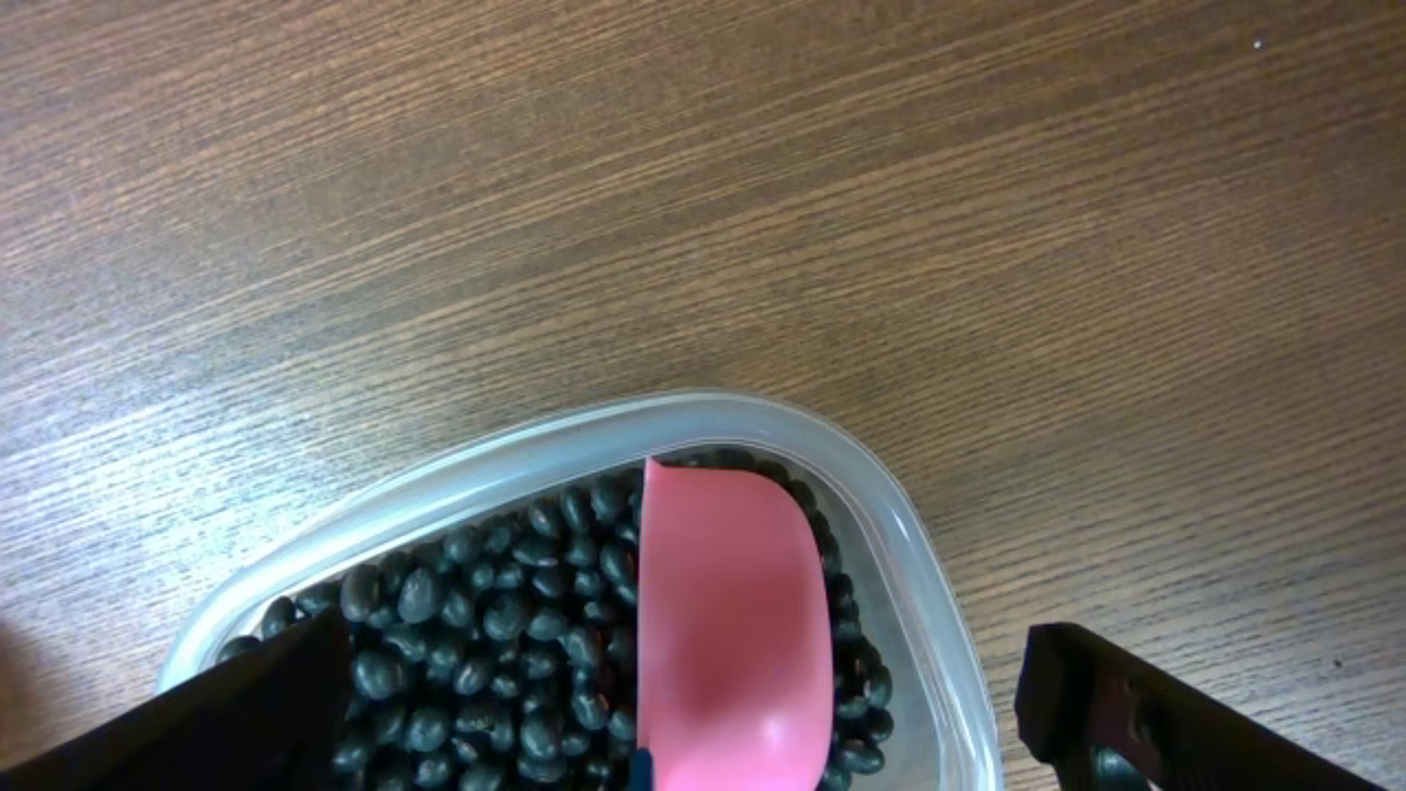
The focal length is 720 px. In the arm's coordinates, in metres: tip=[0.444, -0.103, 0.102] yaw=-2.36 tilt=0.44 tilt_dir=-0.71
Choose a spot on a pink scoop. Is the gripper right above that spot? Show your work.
Pink scoop: at (734, 616)
Where the gripper would land: (703, 584)
Offset right in the picture ≈ 0.006 m
Offset up in the picture ≈ -0.006 m
Picture right, in the arm's axes = (cos(yaw), sin(yaw)) = (cos(-2.36), sin(-2.36)) = (-0.710, -0.704)
Picture up, in the arm's axes = (-sin(yaw), cos(yaw)) = (0.704, -0.710)
Move = offset right × picture right + offset up × picture up = 0.006 × (-0.710, -0.704) + (-0.006) × (0.704, -0.710) = (-0.008, 0.000) m
Goal = tip + move = (0.444, -0.103) + (-0.008, 0.000) = (0.436, -0.103) m
Distance to move = √((-0.008)² + 0.000²) = 0.008 m
Lined up (within 0.02 m)? 0.008 < 0.02, so yes
